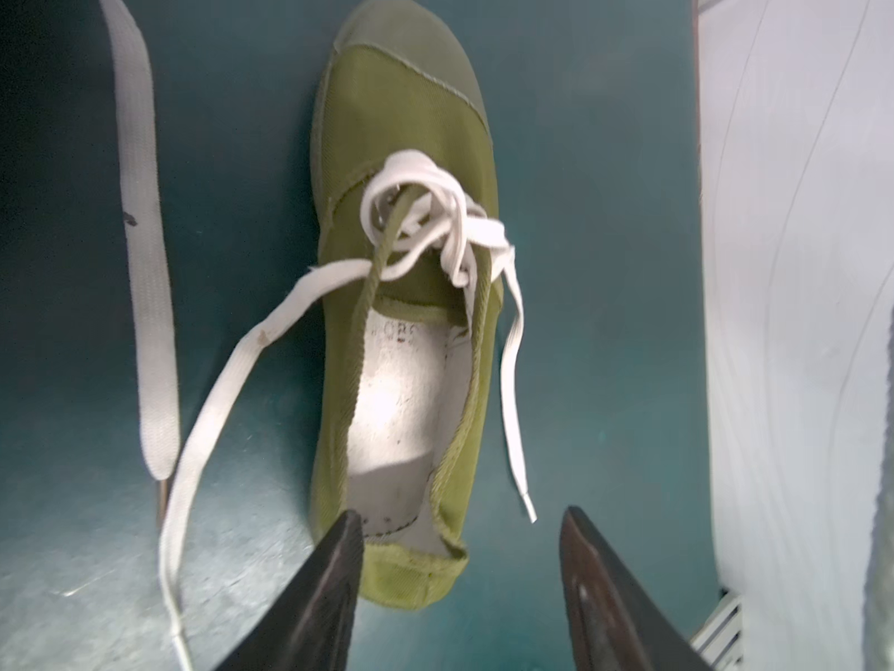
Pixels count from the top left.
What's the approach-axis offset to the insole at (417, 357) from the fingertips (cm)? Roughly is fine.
11

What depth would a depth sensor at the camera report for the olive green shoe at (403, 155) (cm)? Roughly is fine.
13

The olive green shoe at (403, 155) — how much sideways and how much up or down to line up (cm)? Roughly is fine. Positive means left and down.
2, -8

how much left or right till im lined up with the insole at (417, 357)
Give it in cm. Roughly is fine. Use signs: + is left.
2

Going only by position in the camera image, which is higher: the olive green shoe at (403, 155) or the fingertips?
the olive green shoe at (403, 155)

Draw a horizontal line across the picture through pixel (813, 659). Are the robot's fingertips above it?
yes

